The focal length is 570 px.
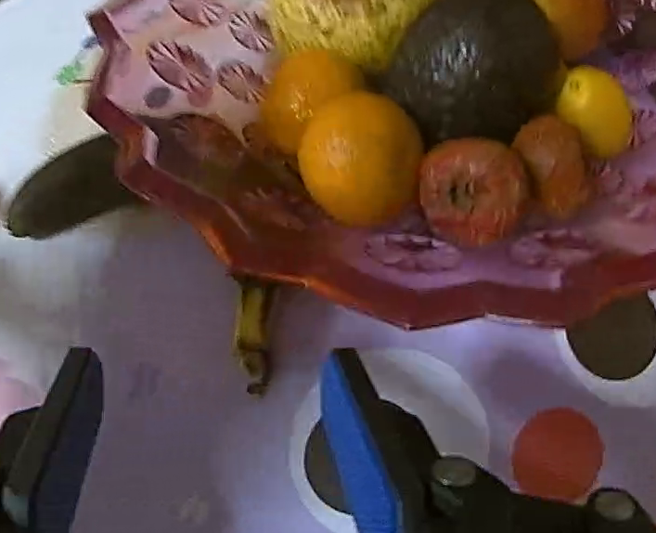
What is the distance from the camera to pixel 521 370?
189 mm

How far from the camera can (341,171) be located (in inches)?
6.23

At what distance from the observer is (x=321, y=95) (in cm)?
18.0

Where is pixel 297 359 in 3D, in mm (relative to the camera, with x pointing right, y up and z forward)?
(-10, -33, 199)

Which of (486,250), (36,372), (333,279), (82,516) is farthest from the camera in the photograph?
(36,372)

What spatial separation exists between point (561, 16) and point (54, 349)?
0.790 feet

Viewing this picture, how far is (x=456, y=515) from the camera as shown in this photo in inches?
2.99

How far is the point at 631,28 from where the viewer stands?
21.5cm

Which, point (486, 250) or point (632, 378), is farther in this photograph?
point (632, 378)

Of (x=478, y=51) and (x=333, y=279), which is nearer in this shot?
(x=333, y=279)

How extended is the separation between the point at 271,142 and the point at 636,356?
15.6 centimetres

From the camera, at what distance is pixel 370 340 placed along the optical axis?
7.86 inches

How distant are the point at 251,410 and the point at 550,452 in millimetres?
105

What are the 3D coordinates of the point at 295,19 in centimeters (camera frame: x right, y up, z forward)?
(-1.0, 9.2, 19.9)

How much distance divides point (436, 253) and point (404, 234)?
0.014 m

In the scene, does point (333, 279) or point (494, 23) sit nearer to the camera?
point (333, 279)

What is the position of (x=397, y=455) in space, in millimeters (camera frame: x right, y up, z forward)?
(12, -31, 89)

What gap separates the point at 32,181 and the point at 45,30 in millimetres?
148

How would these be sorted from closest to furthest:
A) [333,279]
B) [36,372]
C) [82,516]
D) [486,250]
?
[333,279]
[486,250]
[82,516]
[36,372]

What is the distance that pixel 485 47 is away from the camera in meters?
0.163

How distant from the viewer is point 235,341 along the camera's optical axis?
194mm

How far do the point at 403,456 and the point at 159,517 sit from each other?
12.7 cm

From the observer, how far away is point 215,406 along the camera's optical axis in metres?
0.195
